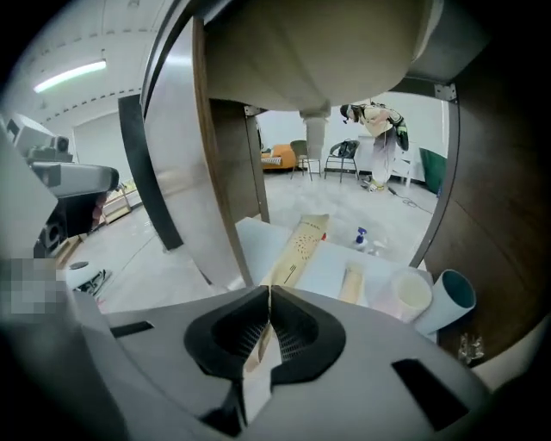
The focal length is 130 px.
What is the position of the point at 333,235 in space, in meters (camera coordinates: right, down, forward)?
(0.397, 0.090, 0.811)

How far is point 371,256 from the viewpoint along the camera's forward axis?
32.6cm

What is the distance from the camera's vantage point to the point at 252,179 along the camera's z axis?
612 mm

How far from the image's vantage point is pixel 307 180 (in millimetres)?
2195

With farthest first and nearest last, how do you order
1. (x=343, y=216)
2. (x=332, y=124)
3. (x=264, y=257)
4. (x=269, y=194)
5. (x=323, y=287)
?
(x=332, y=124) > (x=269, y=194) > (x=343, y=216) > (x=264, y=257) > (x=323, y=287)

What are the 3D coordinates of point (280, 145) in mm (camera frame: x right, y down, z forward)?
(180, -1959, 3043)

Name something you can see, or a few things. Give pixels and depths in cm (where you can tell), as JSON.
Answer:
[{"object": "white roll", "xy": [409, 293]}, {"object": "white shelf", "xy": [250, 237], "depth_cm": 50.2}, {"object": "long beige paper packet", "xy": [301, 245]}, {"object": "teal cup", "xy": [454, 297]}]

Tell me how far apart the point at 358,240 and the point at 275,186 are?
169.7 centimetres

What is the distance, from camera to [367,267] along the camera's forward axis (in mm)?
298

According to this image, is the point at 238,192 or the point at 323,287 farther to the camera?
the point at 238,192

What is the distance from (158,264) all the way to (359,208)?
1.651 meters

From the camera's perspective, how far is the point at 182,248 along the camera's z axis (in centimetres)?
79.0

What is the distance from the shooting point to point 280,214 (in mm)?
1161

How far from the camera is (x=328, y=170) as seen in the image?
2797mm

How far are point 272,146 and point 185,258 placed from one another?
11.201 feet

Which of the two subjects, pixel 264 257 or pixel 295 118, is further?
pixel 295 118

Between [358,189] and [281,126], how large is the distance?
2.481 metres

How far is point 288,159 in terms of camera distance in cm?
266.8
